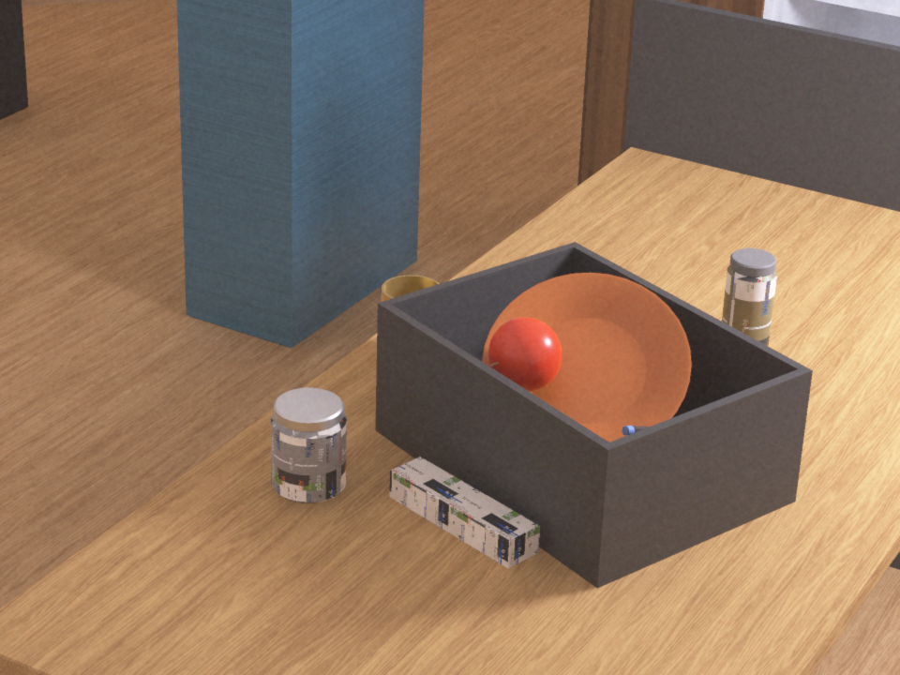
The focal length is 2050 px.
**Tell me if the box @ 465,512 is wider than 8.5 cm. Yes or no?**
No

